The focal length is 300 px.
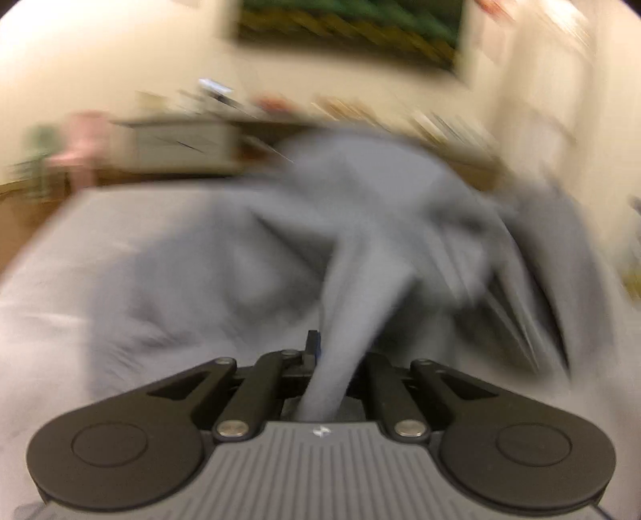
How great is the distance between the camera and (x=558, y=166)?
4.476ft

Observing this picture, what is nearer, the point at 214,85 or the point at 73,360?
the point at 73,360

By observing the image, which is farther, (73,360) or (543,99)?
(543,99)

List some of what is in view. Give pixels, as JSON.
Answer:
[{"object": "pale bed", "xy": [36, 320]}]

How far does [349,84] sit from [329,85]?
11.7cm

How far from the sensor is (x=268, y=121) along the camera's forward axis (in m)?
1.286

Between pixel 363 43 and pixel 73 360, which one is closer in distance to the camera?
pixel 73 360

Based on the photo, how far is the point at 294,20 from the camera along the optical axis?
1.127 m

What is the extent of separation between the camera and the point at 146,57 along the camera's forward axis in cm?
117.3

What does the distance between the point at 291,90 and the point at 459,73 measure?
3.344ft

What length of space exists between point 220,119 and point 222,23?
65.6cm

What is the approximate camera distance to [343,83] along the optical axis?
145.7cm

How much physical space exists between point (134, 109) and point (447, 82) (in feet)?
6.308

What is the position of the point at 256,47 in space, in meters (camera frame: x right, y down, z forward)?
(-0.365, -1.223, 1.272)

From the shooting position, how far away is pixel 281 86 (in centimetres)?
143.7

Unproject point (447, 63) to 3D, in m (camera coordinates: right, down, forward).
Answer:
(0.713, -1.196, 1.309)

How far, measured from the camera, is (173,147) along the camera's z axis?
126.3cm

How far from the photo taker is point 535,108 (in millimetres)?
1277
